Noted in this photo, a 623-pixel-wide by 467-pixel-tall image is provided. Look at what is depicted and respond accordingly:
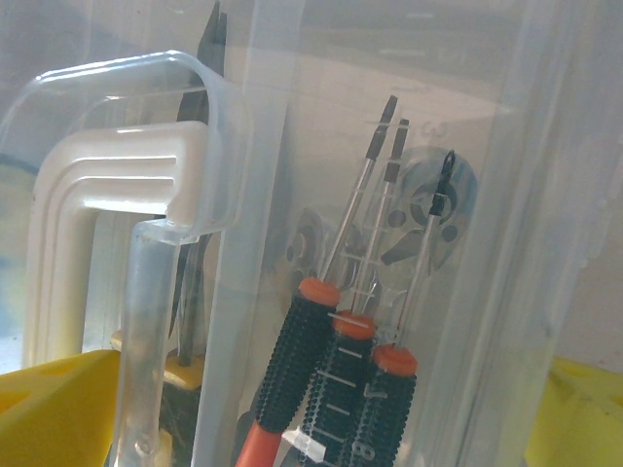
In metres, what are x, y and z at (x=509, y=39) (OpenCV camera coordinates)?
(0.080, -0.078, 0.152)

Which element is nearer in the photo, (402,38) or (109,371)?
(109,371)

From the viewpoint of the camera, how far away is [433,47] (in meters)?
0.16

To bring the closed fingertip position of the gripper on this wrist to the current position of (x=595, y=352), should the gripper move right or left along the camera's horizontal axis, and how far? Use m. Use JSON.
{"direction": "right", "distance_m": 0.110}

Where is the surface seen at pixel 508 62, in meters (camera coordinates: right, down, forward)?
(0.080, -0.069, 0.153)

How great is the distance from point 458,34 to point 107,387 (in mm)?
177

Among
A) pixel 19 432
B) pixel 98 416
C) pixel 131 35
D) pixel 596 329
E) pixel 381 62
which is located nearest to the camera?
pixel 19 432

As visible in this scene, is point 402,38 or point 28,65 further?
point 28,65

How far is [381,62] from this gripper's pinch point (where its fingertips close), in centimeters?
14.1

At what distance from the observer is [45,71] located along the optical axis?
0.27 metres

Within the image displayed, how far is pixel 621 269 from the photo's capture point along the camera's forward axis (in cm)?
14.2

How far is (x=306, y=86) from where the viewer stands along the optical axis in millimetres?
190

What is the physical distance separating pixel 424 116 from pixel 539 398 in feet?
0.40

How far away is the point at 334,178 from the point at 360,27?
0.07 metres

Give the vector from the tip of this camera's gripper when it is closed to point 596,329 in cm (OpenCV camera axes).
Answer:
(11.0, 0.3, 5.3)

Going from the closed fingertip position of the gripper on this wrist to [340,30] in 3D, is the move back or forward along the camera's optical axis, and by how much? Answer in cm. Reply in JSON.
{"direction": "forward", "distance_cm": 8.8}

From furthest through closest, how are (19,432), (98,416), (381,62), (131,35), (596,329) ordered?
(131,35)
(381,62)
(596,329)
(98,416)
(19,432)

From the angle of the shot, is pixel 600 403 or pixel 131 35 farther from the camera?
pixel 131 35

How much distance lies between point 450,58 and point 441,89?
0.50 inches

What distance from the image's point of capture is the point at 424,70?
0.545ft

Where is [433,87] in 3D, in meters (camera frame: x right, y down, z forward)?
(0.054, -0.064, 0.165)

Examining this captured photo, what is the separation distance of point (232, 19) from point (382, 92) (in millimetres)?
93

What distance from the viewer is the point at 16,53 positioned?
0.928 feet

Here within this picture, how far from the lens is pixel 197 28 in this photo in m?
0.21

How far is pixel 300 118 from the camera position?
0.19 metres

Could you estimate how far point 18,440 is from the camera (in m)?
0.06

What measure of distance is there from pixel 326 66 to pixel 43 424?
17.4cm
